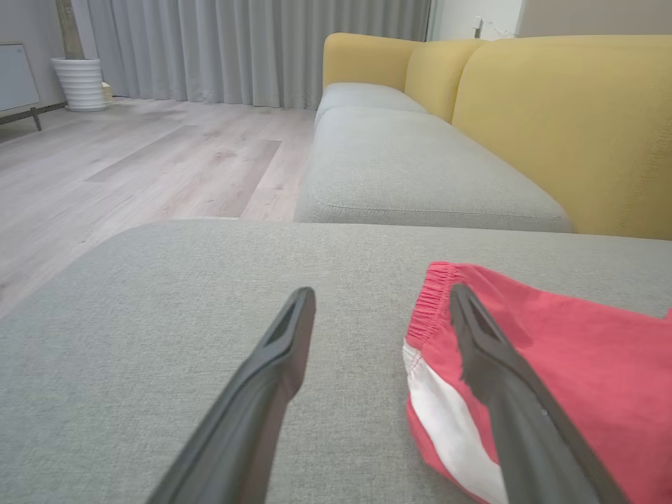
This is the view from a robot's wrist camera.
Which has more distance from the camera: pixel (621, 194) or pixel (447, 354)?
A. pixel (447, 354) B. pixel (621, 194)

B

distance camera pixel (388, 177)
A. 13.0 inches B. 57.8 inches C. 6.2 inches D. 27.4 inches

D

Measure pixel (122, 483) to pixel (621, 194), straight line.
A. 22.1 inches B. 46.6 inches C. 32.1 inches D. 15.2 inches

C

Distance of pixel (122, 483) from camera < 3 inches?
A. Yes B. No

B

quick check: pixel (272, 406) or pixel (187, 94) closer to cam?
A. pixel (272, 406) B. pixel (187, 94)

A

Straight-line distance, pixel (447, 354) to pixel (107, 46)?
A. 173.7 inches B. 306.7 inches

A

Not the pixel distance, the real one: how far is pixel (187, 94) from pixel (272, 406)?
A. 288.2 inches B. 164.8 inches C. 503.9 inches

B

